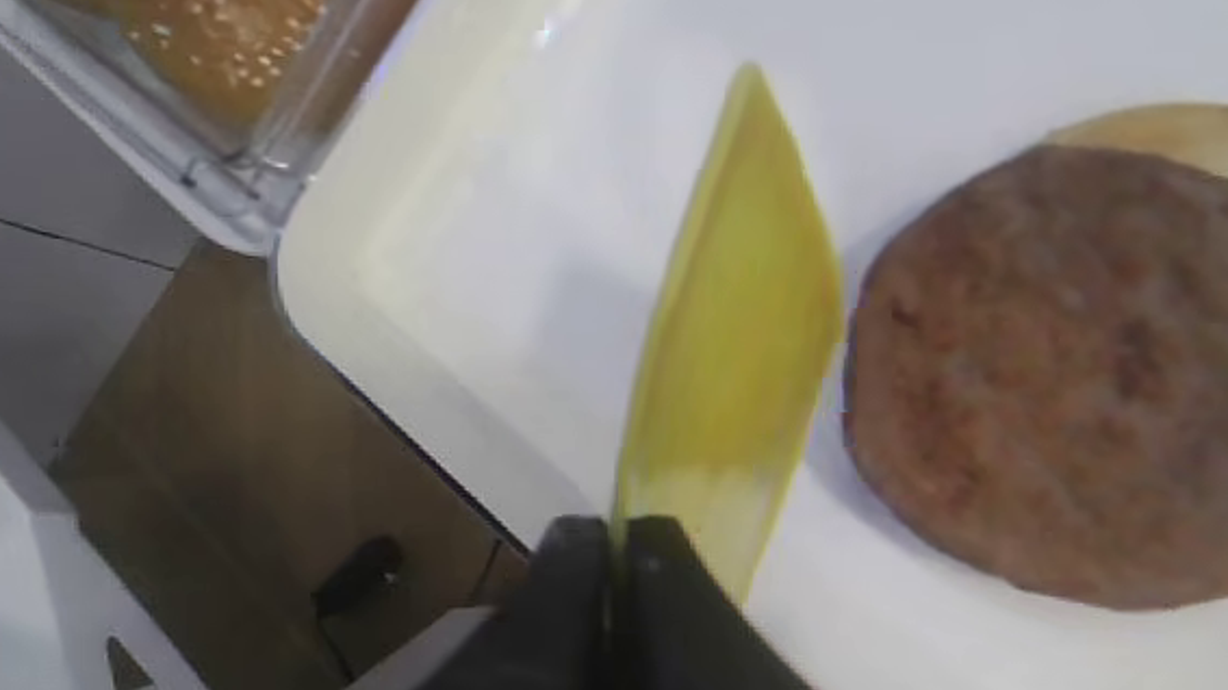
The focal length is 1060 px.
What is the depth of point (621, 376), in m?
0.28
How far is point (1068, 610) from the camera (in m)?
0.23
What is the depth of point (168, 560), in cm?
136.0
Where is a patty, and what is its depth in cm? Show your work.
Pixel: (1079, 369)
Opposite edges: (1076, 124), (1076, 599)
Size in pixels = 599 - 124 = 475 px
Actual size ≈ 10.0 cm
Distance = focal length × actual size / size in pixels = 1060 × 10.0 / 475 = 22.3 cm
